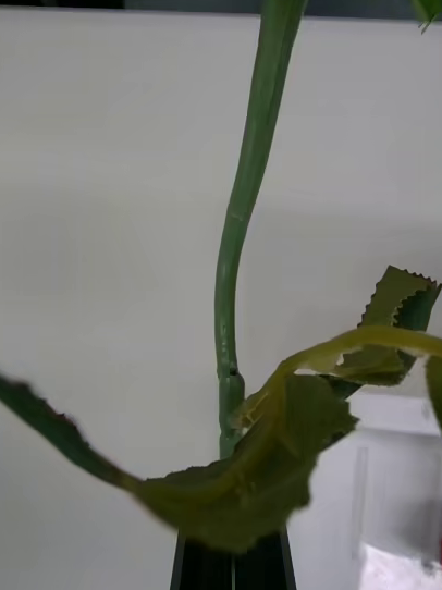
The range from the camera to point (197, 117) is 30 cm.
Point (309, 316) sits 29 cm from the camera.
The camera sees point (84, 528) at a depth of 31 cm.
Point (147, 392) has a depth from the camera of 30 cm.
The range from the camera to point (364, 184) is 29 cm.
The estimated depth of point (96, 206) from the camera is 31 cm.
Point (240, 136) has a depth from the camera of 29 cm.
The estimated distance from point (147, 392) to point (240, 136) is 19 cm.
